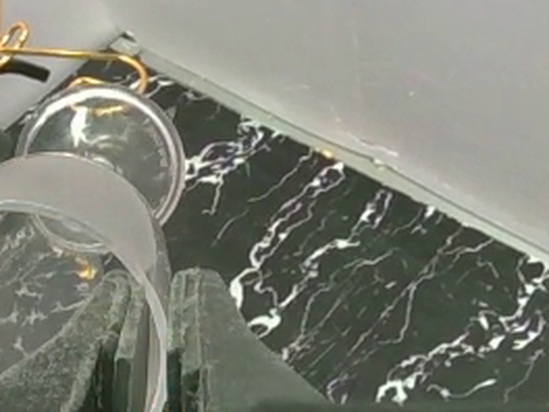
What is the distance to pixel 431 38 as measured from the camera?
66.9 cm

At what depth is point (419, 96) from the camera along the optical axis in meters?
0.73

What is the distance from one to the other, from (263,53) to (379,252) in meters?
0.25

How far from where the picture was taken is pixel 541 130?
65.0 centimetres

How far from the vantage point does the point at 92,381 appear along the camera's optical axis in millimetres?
89

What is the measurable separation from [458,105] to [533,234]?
0.422 ft

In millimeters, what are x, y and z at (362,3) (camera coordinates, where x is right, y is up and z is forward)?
(74, 171, 696)

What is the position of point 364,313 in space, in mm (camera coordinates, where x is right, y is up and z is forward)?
(75, -90, 703)

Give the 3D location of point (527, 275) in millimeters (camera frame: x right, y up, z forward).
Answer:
(208, -57, 698)

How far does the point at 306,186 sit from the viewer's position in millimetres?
805

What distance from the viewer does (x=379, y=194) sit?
782 millimetres

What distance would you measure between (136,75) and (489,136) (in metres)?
0.45

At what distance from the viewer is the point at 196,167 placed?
84.8 cm

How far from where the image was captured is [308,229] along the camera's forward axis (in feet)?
2.53

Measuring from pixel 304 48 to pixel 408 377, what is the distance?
1.067 feet

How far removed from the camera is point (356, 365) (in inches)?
26.48

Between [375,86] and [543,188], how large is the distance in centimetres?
17.2

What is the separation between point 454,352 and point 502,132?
0.598ft
